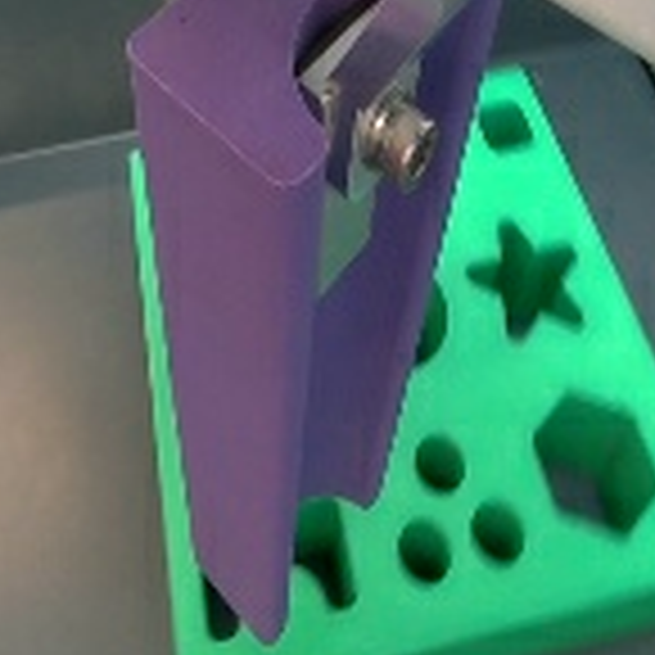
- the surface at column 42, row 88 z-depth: 432 mm
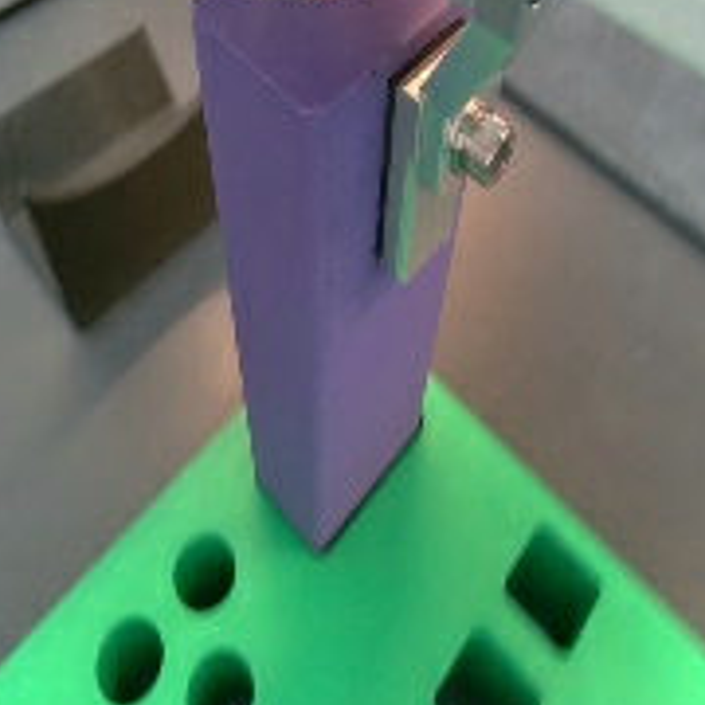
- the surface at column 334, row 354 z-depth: 158 mm
